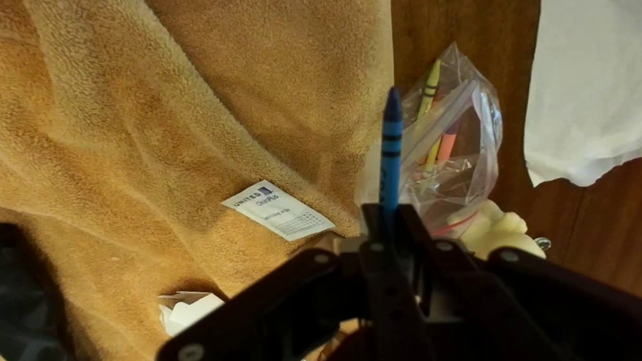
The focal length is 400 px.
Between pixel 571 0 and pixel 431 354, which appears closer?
pixel 431 354

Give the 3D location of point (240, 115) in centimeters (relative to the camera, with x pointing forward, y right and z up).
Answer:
(29.5, -6.0, 4.8)

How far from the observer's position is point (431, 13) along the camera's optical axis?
26.9 centimetres

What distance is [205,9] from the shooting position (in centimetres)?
25.5

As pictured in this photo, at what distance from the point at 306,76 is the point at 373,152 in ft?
0.244

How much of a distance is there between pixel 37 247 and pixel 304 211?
242mm

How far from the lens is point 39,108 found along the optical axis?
26.9 centimetres

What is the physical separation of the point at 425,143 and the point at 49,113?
257mm

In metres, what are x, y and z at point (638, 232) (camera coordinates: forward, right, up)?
(0.413, 0.329, -0.054)

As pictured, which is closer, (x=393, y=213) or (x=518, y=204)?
(x=393, y=213)

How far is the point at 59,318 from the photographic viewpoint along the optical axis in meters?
0.371

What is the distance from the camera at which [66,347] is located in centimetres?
38.1

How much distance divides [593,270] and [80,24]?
1.736 feet

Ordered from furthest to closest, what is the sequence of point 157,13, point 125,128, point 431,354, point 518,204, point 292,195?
point 518,204
point 292,195
point 125,128
point 157,13
point 431,354

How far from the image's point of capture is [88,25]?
0.226 m

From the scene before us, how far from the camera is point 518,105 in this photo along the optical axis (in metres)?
0.317

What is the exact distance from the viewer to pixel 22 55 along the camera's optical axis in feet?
0.802

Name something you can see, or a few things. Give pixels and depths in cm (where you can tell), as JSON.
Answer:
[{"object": "wipe packet", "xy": [280, 210], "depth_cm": 33.0}, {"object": "blue crayon", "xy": [391, 149], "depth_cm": 14.6}, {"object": "clear plastic bag", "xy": [481, 170]}]
